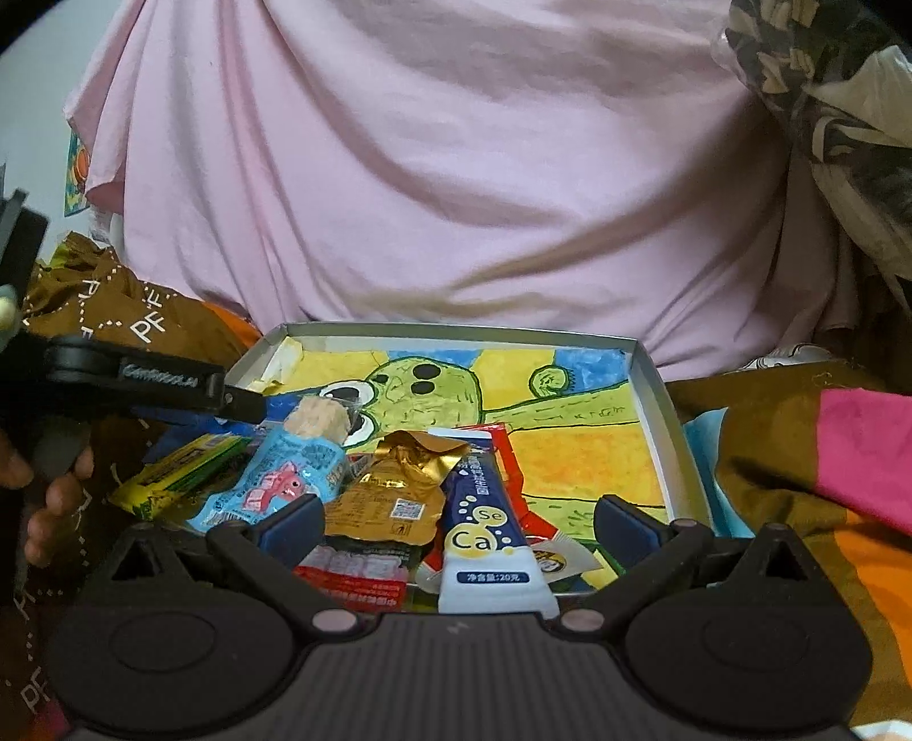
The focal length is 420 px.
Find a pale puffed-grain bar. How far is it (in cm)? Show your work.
Location: (318, 422)
Edge pixels: (289, 413), (351, 424)
Size in pixels = √((351 - 289)² + (424 - 413)²) = 63 px
Real size ≈ 4.5 cm
Distance = focal length · real size / size in pixels = 420 · 4.5 / 63 = 30.0 cm
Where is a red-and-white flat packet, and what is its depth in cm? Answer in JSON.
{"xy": [353, 575], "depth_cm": 17.1}
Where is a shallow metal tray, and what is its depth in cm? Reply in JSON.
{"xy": [656, 387], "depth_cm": 29.8}
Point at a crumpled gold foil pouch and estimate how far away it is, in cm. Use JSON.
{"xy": [393, 485], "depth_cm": 20.4}
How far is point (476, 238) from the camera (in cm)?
35.0
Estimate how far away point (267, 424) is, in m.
0.309
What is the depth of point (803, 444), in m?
0.174
